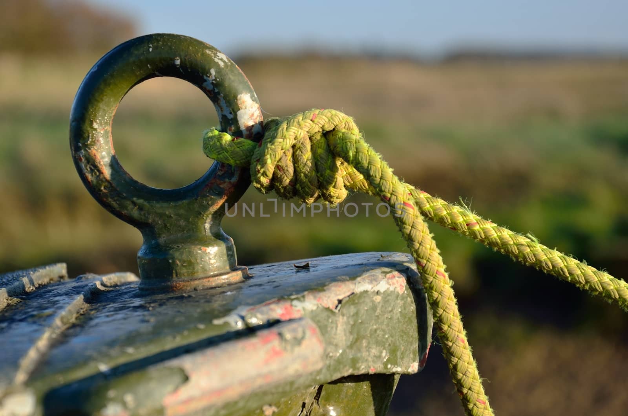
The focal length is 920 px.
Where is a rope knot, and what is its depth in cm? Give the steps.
Position in the image: (296, 156)
Endpoints: (203, 147), (361, 174)
Span in pixels = √((361 − 203)² + (174 − 147)²) = 160 px
Actual span ≈ 6.6 cm
Depth = focal length × actual span ÷ span in pixels = 920 × 6.6 ÷ 160 = 38.0 cm
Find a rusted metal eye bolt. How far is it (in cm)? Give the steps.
Position in the image: (156, 209)
Endpoints: (145, 35), (190, 286)
Span in pixels = √((190 − 145)² + (286 − 35)²) = 255 px
Actual span ≈ 10.5 cm
Depth = focal length × actual span ÷ span in pixels = 920 × 10.5 ÷ 255 = 37.9 cm
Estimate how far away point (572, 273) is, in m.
0.384
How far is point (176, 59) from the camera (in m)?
0.374
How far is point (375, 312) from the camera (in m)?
0.349
